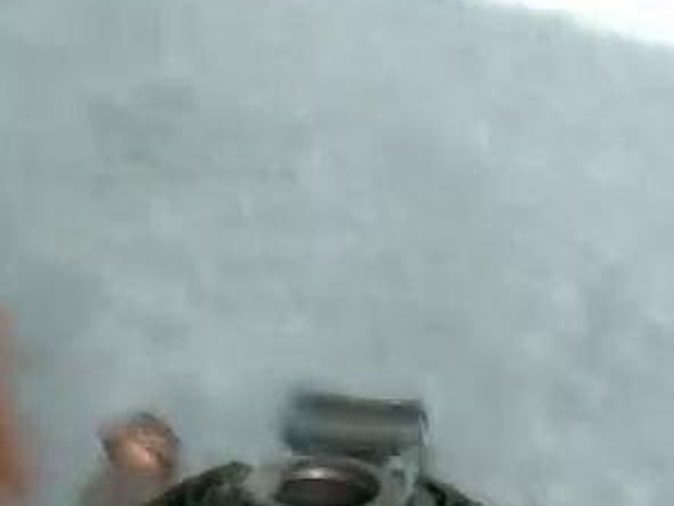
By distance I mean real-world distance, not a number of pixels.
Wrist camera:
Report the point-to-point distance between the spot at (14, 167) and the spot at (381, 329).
The spot at (381, 329) lies at a distance from the spot at (14, 167) of about 14.2 centimeters.
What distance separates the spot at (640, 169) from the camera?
The camera is separated from the spot at (640, 169) by 35.9 centimeters.
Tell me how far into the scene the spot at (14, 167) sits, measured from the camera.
The estimated depth of the spot at (14, 167) from the camera is 34.9 centimeters.
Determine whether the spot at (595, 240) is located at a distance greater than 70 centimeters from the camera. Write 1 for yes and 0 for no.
0
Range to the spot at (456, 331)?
From where the picture was taken, the spot at (456, 331) is about 29.1 centimeters away.
